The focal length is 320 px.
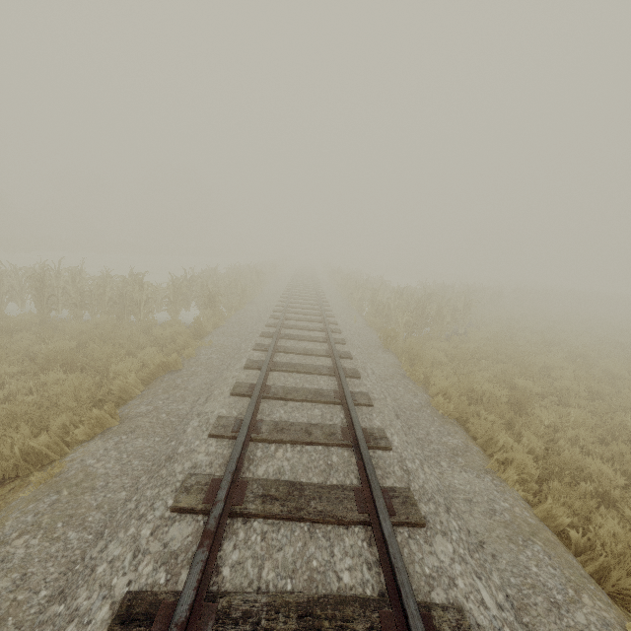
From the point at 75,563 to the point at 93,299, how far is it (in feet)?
34.6

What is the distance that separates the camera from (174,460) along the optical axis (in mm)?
3742

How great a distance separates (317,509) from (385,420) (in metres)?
2.26

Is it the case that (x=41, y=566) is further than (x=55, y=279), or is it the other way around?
(x=55, y=279)

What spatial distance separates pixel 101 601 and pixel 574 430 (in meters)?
7.62

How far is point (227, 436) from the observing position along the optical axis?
165 inches

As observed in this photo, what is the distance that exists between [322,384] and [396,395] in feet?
5.11

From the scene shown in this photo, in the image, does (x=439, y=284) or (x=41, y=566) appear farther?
(x=439, y=284)

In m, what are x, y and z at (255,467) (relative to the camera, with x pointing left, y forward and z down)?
(0.71, 3.73, 1.80)

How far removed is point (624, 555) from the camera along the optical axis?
11.3ft

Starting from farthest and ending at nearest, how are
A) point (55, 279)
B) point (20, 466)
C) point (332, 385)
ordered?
point (55, 279), point (332, 385), point (20, 466)

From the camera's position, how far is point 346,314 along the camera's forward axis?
14.6 meters

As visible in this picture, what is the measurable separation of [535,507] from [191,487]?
14.1 feet

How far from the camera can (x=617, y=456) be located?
534cm

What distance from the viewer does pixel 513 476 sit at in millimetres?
4344

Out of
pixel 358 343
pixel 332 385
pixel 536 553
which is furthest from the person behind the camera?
pixel 358 343

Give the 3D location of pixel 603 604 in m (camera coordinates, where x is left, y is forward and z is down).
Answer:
(-2.56, 2.80, 2.57)

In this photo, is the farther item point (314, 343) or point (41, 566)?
point (314, 343)

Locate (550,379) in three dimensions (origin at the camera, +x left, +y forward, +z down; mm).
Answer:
(-6708, 9000, 1814)
